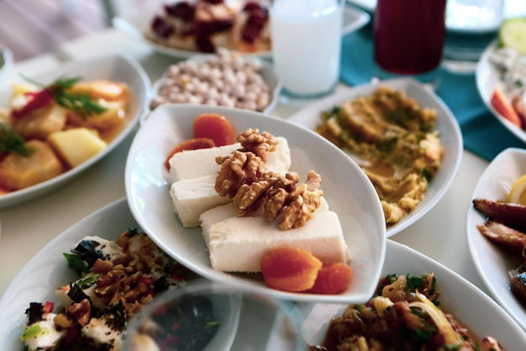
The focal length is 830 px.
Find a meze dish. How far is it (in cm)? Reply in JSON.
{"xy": [203, 193], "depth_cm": 53.7}
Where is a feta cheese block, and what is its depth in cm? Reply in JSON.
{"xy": [266, 236], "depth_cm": 50.4}
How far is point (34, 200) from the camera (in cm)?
64.0
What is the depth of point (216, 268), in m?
0.51
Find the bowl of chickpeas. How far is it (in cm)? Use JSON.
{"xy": [220, 82], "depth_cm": 70.0}
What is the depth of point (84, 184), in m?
0.66
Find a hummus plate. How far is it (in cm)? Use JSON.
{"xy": [442, 129], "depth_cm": 65.3}
